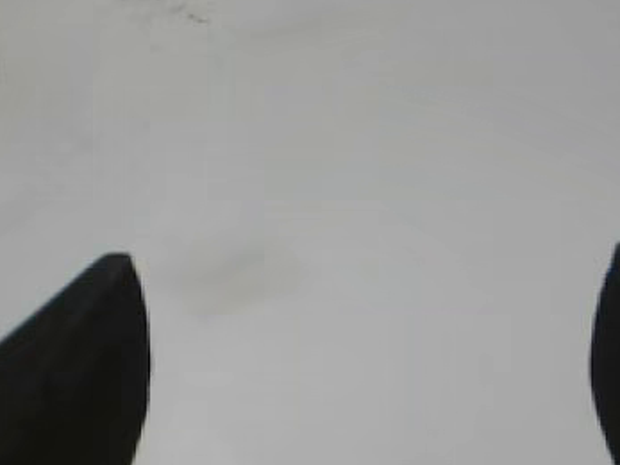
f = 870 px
the point at [513, 462] z-depth	32.9 centimeters
depth of the point at [247, 331]	36.8 centimeters
the point at [131, 303] depth (from camera)	11.4 centimeters
point-to-point distance the point at [131, 303]–the point at [608, 464]	25.9 centimeters
depth reading for the point at [608, 464]	32.4 centimeters
farther from lens, the point at [124, 372] or the point at [551, 206]	the point at [551, 206]
the point at [288, 387] distance from viewpoint	35.4 centimeters
